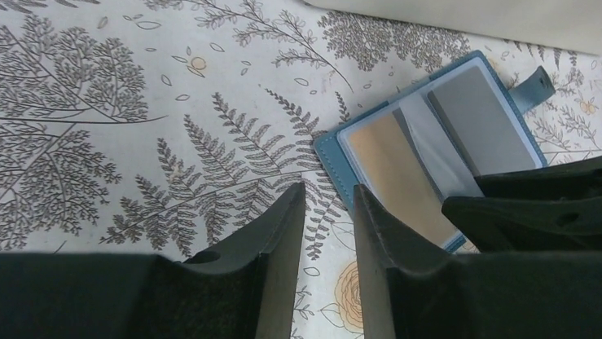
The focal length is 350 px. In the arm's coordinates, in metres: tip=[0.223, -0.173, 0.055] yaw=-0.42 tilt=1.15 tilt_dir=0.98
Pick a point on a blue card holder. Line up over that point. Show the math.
Blue card holder: at (533, 90)
Spot straight below the gripper: (298, 201)
Error right in the picture ≈ 0.163 m
Error up in the picture ≈ 0.082 m
Picture right, in the arm's axes = (cos(yaw), sin(yaw)) = (cos(-0.42), sin(-0.42)) = (0.913, -0.408)
Picture up, in the arm's axes = (-sin(yaw), cos(yaw)) = (0.408, 0.913)
Move = error right · picture right + error up · picture up = 0.163 · (0.913, -0.408) + 0.082 · (0.408, 0.913) = (0.182, 0.008) m
New position = tip + move = (0.223, -0.173) + (0.182, 0.008) = (0.405, -0.165) m
Distance to move = √(0.182² + 0.008²) = 0.182 m
Lined up to begin with (within 0.02 m)? 0.182 ≥ 0.02, so no
